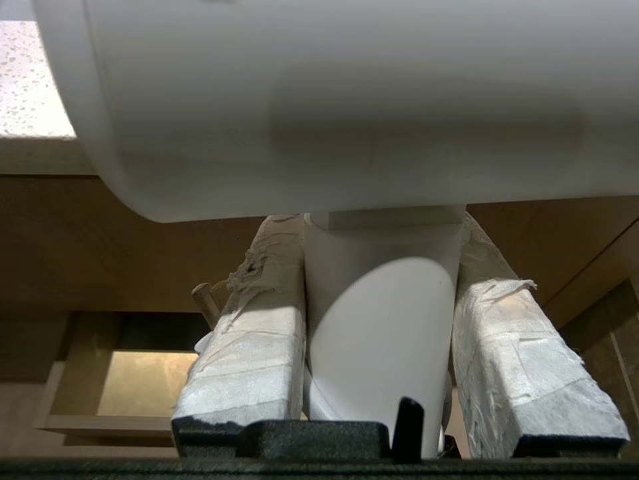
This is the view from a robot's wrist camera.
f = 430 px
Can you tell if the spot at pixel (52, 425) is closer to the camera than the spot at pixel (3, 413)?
yes
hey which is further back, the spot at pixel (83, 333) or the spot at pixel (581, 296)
I think the spot at pixel (83, 333).
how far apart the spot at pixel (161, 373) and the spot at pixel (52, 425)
They're about 159 mm apart.
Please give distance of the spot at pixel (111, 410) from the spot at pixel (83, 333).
Close to 118 mm.
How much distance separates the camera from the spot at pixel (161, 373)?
Approximately 658 mm.
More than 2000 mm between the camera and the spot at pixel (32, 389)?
no
